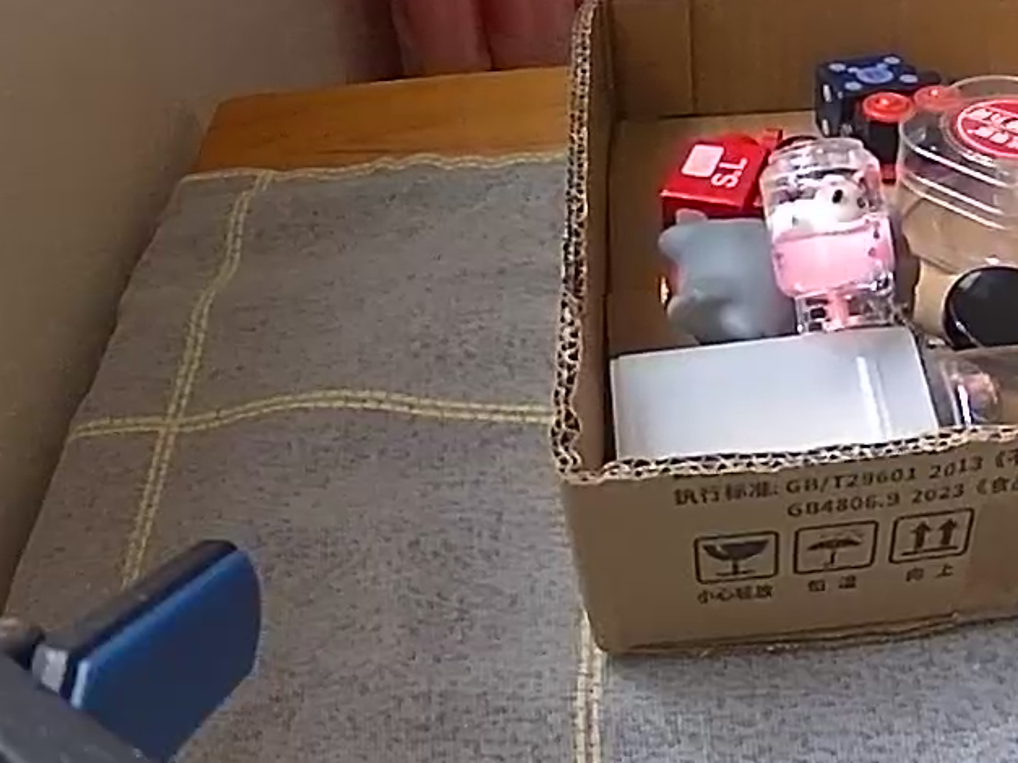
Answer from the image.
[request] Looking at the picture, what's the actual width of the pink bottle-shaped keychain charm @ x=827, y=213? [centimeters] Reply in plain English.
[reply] In reality, the pink bottle-shaped keychain charm @ x=827, y=213 is 3.4 centimeters wide.
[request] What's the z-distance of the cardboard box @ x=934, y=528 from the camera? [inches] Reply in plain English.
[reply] Measured from the camera, the cardboard box @ x=934, y=528 is 11.3 inches away.
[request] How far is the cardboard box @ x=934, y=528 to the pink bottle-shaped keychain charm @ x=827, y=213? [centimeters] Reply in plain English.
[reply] From the cardboard box @ x=934, y=528 to the pink bottle-shaped keychain charm @ x=827, y=213 it is 9.0 centimeters.
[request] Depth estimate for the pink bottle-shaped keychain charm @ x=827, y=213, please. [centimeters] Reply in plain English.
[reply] The distance from the camera to the pink bottle-shaped keychain charm @ x=827, y=213 is 32.5 centimeters.
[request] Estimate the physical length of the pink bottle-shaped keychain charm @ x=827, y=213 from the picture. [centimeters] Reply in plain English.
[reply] The actual length of the pink bottle-shaped keychain charm @ x=827, y=213 is close to 5.2 centimeters.
